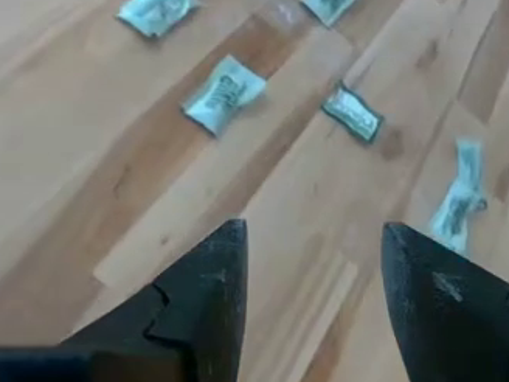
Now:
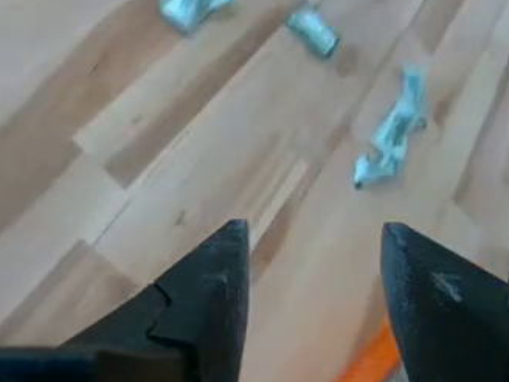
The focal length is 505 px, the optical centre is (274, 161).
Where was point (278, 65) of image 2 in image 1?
[317, 158]
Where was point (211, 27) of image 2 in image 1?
[241, 125]
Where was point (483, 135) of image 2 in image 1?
out of view
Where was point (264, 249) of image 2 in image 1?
[315, 379]
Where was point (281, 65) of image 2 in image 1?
[320, 157]
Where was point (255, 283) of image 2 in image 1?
out of view
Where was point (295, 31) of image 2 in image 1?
[333, 116]
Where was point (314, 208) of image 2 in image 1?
[368, 320]
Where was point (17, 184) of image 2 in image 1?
[33, 332]
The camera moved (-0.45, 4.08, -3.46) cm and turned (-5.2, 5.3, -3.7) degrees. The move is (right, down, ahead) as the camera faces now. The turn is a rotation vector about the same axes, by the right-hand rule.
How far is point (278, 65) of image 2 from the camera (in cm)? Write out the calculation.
Match in image 1: (317, 158)
Lens distortion: small
Without the rotation = (317, 158) rotated by (5.2, -5.3, 3.7) degrees = (272, 113)
Disparity in y = 113 − 65 = 48 px
Pixels from centre = 113 − 161 = -48 px
Depth = (focal length × move down − pixels from centre × move ahead) / disparity = (505 × 4.08 − (-48) × (-3.46)) / 48 = (2060.4 − 166.08) / 48 = 1894.32 / 48 = 39.5 cm
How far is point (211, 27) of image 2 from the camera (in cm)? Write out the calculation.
Match in image 1: (241, 125)
Lens distortion: small
Without the rotation = (241, 125) rotated by (5.2, -5.3, 3.7) degrees = (197, 74)
Disparity in y = 74 − 27 = 47 px
Pixels from centre = 74 − 161 = -87 px
Depth = (focal length × move down − pixels from centre × move ahead) / disparity = (505 × 4.08 − (-87) × (-3.46)) / 47 = (2060.4 − 301.02) / 47 = 1759.38 / 47 = 37.4 cm
